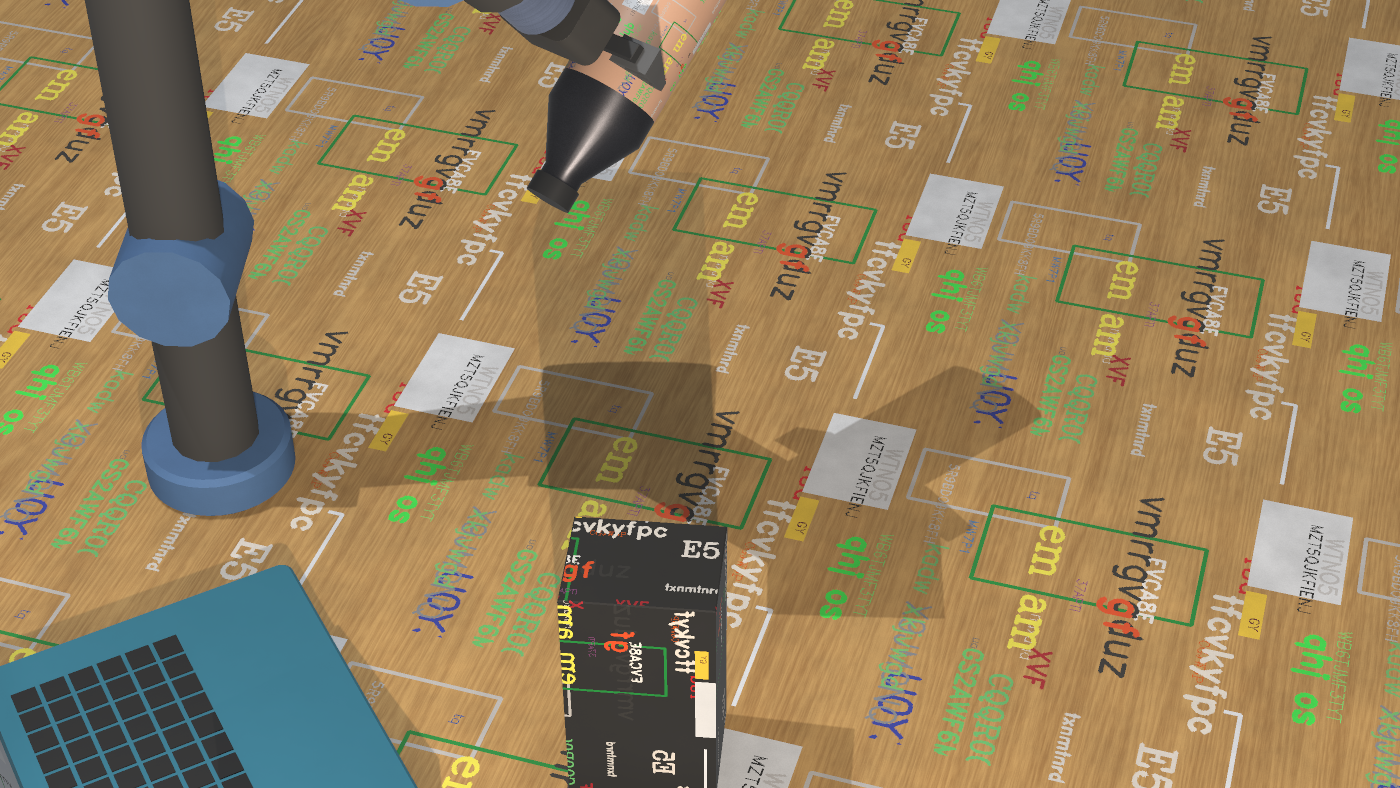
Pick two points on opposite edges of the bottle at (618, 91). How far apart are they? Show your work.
Physical span ~ 6.4 cm
Opposite edges: (568, 61), (658, 115)
Span in pixels = sqrt((658 - 568)**2 + (115 - 61)**2) = 105 px
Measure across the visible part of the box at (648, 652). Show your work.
Physical span ~ 9.8 cm
Opposite edges: (560, 652), (726, 652)
Span in pixels = 726 - 560 = 166 px
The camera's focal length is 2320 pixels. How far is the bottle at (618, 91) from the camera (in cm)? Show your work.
Depth = focal length * physical span / span in pixels = 2320 * 6.4 / 105 = 141.4 cm
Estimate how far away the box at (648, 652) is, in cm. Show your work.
Depth = focal length * physical span / span in pixels = 2320 * 9.8 / 166 = 137.0 cm
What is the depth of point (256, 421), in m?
1.64
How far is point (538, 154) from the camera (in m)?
1.96
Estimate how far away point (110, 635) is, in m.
1.53
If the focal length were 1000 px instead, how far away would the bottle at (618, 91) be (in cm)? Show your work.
Depth = focal length * physical span / span in pixels = 1000 * 6.4 / 105 = 61.0 cm
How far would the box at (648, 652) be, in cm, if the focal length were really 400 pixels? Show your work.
Depth = focal length * physical span / span in pixels = 400 * 9.8 / 166 = 23.6 cm
